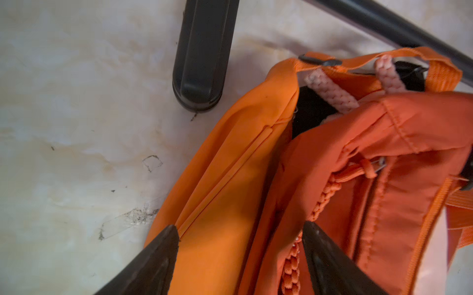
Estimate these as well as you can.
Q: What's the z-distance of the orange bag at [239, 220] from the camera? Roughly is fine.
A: 0.11 metres
